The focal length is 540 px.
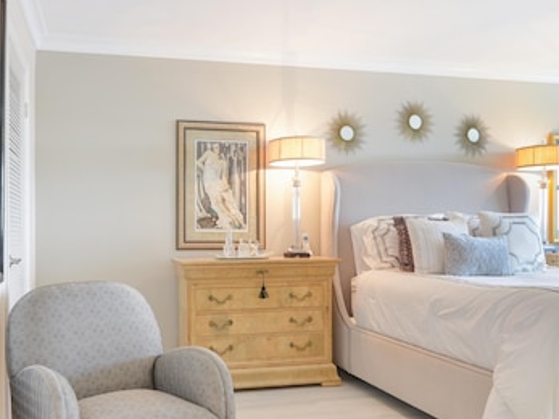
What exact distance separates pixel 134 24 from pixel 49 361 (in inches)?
96.4

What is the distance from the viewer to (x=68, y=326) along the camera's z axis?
2.28 m

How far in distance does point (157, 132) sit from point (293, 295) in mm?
1600

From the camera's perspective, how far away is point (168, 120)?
13.5 feet

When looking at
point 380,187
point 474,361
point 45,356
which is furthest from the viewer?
point 380,187

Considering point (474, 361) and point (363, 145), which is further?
point (363, 145)

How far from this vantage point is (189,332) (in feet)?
11.7

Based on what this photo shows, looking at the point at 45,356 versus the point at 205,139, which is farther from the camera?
the point at 205,139

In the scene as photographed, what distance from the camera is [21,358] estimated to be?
2144 millimetres

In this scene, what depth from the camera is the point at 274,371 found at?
376cm

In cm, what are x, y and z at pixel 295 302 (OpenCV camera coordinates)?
(10, 67, 386)

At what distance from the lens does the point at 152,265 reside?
4002mm

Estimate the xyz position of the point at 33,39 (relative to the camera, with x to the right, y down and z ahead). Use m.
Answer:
(-1.71, -1.17, 3.62)

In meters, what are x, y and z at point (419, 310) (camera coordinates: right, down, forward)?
(0.81, 0.59, 3.25)

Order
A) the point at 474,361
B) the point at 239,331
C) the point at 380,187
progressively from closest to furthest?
the point at 474,361 → the point at 239,331 → the point at 380,187

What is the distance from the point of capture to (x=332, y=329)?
13.7 ft

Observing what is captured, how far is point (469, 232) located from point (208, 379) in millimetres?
2632

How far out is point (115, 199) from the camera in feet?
12.9

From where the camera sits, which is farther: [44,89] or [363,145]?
[363,145]

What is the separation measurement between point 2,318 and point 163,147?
200 centimetres

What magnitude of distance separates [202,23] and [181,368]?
7.96 feet

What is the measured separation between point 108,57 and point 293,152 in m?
1.56

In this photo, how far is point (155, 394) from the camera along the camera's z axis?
2.19 m
